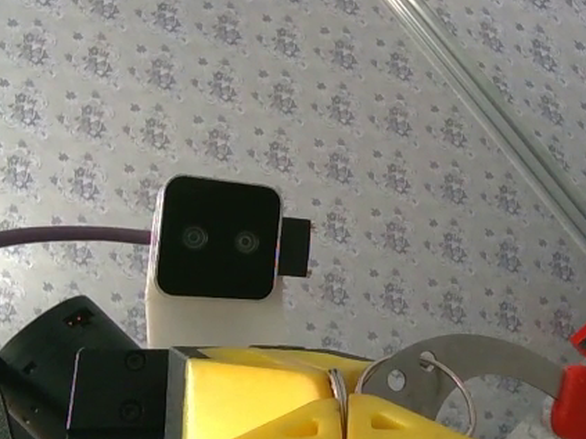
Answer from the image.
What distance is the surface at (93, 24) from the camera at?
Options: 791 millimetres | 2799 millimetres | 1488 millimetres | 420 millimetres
791 millimetres
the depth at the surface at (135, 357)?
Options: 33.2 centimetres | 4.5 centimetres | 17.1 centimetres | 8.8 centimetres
17.1 centimetres
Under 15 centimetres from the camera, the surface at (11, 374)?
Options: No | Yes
No
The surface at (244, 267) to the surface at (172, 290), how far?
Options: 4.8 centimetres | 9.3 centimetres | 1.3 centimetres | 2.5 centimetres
2.5 centimetres
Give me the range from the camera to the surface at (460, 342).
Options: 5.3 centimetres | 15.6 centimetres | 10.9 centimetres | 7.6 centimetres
10.9 centimetres
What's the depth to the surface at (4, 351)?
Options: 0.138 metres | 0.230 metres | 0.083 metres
0.230 metres
